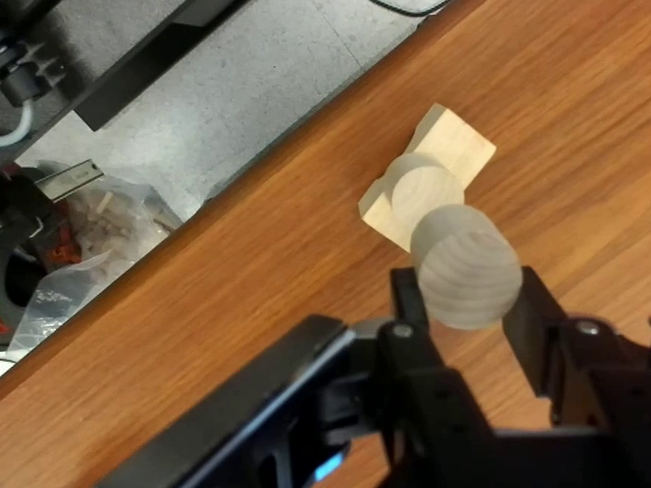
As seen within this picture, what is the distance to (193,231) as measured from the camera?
0.28 m

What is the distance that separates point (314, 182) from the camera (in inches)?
10.64

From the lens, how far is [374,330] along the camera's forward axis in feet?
0.46

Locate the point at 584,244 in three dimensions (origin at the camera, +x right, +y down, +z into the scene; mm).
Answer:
(134, 0, 279)

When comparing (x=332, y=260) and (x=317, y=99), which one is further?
(x=317, y=99)

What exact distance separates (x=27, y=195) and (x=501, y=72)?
30.9 centimetres

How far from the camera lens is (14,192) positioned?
0.38 meters

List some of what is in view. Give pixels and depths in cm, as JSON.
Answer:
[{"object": "standing cylinder", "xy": [427, 190], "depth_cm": 21.3}, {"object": "rectangular block", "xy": [460, 145], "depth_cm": 23.7}]

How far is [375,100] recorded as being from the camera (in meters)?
0.26

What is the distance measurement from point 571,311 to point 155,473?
0.853 feet

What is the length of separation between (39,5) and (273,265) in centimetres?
16.4

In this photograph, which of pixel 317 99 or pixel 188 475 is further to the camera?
pixel 317 99

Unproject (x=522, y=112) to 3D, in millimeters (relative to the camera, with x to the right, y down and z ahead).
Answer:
(93, -62, 257)

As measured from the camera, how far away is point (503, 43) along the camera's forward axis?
247mm

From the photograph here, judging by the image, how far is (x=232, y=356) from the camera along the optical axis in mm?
303

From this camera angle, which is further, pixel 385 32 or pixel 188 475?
pixel 385 32

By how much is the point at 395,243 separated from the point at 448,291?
0.10 metres

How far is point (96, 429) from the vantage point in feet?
1.04
